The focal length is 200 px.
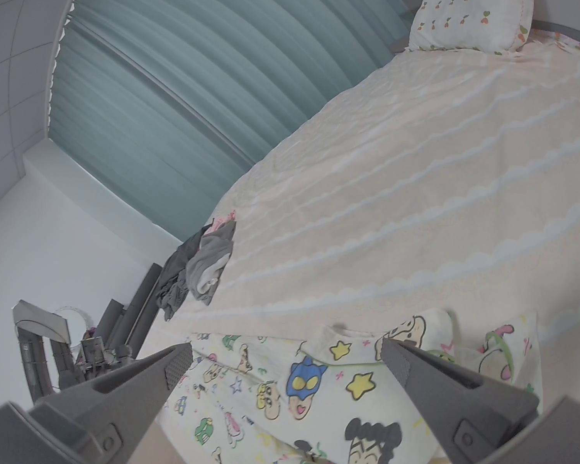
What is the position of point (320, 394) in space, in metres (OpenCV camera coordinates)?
(0.028, 0.138, 0.138)

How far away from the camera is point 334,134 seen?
24.05 inches

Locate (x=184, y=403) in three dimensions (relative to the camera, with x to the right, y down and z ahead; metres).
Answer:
(-0.202, 0.327, 0.274)

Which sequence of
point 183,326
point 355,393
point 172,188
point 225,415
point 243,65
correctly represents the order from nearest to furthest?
point 355,393, point 225,415, point 183,326, point 243,65, point 172,188

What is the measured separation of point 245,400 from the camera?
184 millimetres

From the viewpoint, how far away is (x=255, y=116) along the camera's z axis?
1.396 metres

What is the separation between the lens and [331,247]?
29.8 centimetres

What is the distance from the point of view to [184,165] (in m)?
1.724

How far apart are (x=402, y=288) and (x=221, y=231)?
2.091ft

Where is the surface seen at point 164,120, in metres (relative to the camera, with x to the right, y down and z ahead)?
(-1.063, -0.975, 1.414)

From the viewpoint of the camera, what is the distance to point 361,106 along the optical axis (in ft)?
2.016

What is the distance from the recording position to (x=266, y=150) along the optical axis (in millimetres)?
1587

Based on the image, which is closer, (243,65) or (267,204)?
(267,204)

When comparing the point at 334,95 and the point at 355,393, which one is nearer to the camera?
the point at 355,393

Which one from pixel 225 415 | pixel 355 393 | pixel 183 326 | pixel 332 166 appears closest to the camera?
pixel 355 393

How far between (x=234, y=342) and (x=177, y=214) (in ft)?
7.593

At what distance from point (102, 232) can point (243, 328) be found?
8.598 feet

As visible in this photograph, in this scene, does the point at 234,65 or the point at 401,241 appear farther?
the point at 234,65

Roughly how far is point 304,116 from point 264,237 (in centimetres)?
123.1

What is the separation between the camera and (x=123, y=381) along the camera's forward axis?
40mm

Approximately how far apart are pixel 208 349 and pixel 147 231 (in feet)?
8.373

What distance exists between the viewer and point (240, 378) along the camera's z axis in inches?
8.57

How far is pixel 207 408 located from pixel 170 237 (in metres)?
2.686
